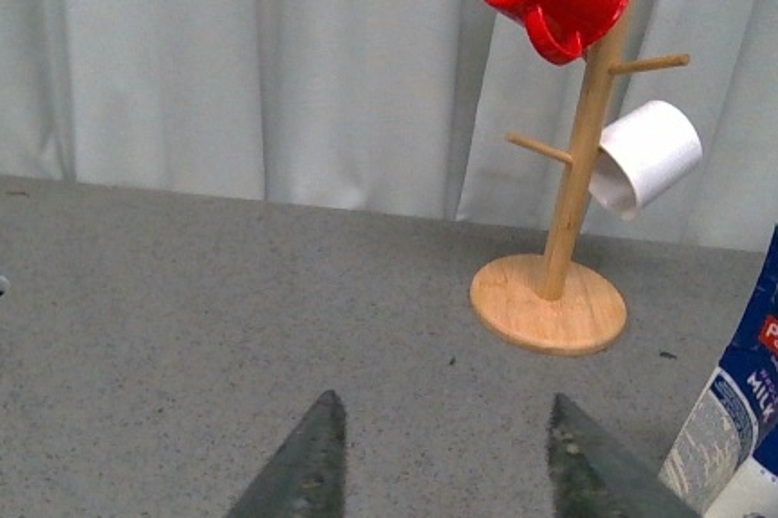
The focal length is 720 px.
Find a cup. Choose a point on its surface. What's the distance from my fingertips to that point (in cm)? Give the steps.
Where the fingertips would meet: at (443, 415), depth ≈ 10.2 cm
Cup: at (649, 148), depth ≈ 52.0 cm
Ahead = object depth - fingertip depth = 52.0 - 10.2 = 41.8 cm
Right of the fingertips ≈ 19.2 cm
Down from the fingertips ≈ -11.7 cm
Straight-line distance = √(ahead² + right² + down²) = √(41.8² + 19.2² + (-11.7)²) = 47.5 cm
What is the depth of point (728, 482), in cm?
34.9
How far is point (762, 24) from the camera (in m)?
0.605
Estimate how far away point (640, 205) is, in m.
0.533
